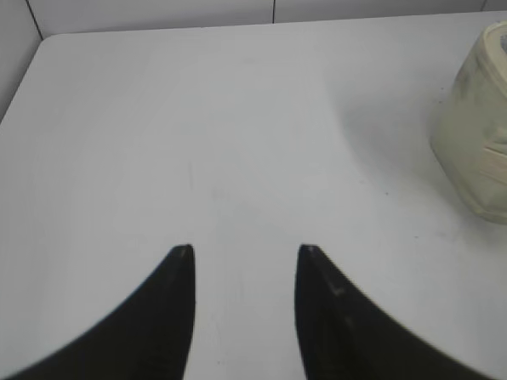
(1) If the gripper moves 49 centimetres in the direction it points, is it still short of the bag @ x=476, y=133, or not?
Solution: no
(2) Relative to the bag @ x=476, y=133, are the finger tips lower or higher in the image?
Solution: lower
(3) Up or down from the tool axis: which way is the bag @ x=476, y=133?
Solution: down
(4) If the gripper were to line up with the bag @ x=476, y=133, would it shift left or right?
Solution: right
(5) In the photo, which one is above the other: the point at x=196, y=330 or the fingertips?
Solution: the fingertips
